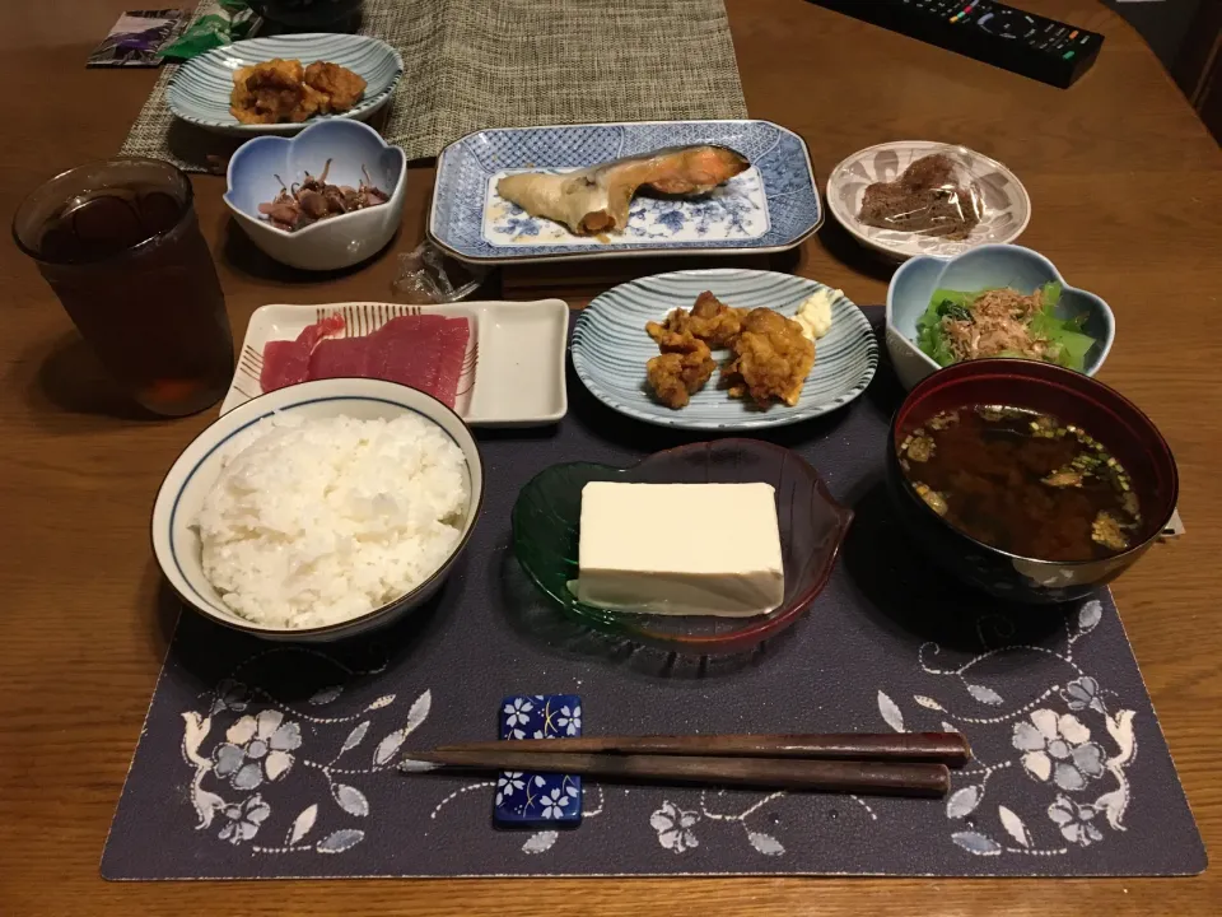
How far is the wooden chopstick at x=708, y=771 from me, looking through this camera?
About 0.384 m.
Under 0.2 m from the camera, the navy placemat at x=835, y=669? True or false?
False.
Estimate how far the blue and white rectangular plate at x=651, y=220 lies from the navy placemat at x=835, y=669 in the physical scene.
About 0.310 m.
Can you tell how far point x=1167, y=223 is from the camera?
About 0.613 m.
